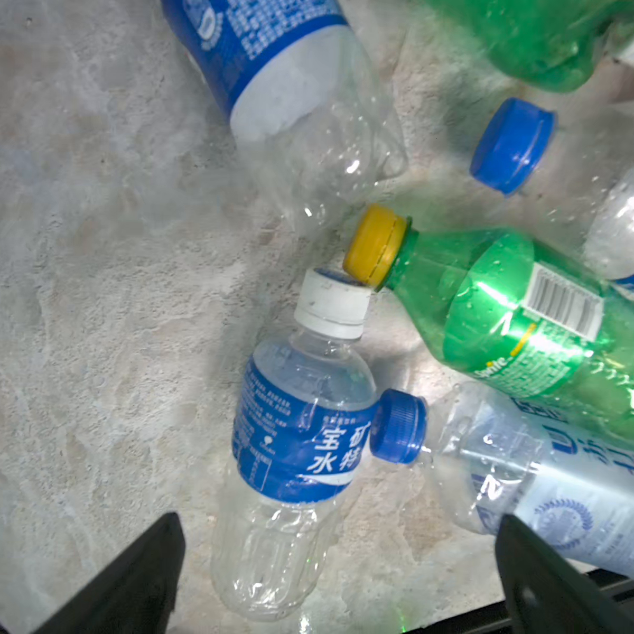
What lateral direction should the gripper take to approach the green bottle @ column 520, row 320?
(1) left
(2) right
2
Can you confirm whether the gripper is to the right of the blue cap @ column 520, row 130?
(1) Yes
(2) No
2
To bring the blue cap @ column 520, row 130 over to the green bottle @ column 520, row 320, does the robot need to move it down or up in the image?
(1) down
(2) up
1
